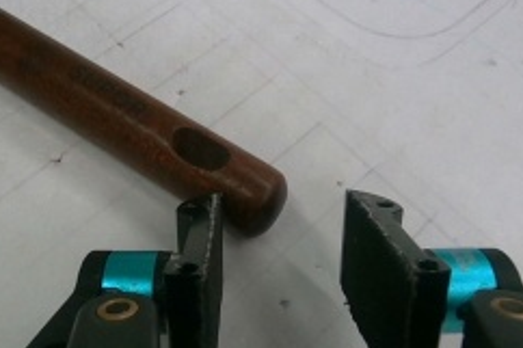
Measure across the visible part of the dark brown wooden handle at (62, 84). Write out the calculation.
Real size ≈ 1.7 cm
Endpoints: (47, 112), (81, 54)
Size in the image = √((81 − 47)² + (112 − 54)²) = 67 px
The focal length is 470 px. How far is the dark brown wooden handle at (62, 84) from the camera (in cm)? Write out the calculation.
Distance from the camera = focal length × real size ÷ size in the image = 470 × 1.7 ÷ 67 = 11.9 cm
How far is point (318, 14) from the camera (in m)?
0.14
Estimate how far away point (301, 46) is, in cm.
13.9
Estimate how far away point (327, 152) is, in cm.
12.6
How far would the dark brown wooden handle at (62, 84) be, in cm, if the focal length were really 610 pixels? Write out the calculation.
Distance from the camera = focal length × real size ÷ size in the image = 610 × 1.7 ÷ 67 = 15.5 cm
